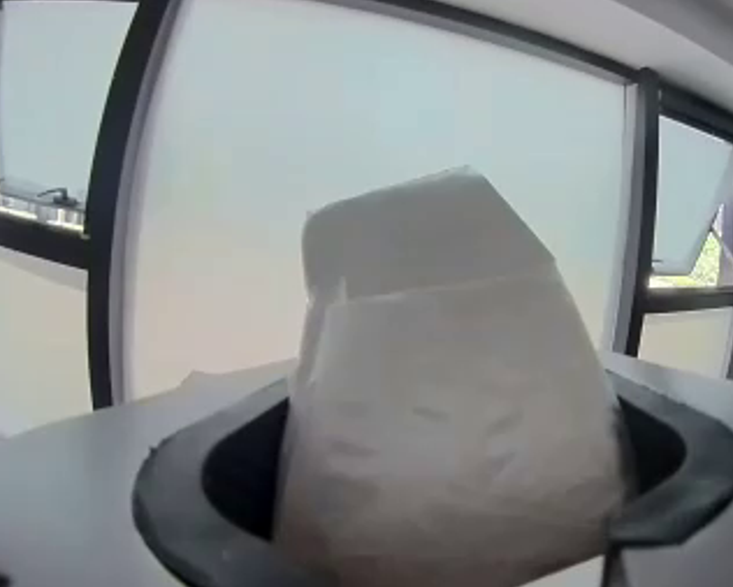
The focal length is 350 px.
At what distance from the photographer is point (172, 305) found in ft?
3.37

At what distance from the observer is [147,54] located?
76.0 cm

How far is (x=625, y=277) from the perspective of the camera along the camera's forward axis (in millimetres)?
1044

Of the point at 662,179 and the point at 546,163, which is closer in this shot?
the point at 546,163

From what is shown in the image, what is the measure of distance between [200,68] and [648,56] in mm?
1481

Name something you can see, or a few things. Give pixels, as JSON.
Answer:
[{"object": "packet", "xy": [448, 400]}]

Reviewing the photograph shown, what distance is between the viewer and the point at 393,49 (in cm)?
88.7

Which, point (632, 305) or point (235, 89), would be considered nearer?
point (235, 89)

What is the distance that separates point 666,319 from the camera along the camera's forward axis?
115.5 cm

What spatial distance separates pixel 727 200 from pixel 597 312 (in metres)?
1.10

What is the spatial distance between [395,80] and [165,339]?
1034mm

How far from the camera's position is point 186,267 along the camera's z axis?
1.01 metres

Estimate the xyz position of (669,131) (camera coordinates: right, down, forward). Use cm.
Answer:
(127.9, -62.0, 101.7)

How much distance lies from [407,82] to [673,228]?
144.2 centimetres

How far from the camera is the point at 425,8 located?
789 mm

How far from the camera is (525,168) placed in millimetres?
995

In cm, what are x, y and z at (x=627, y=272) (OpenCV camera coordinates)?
(90.3, -2.2, 103.1)
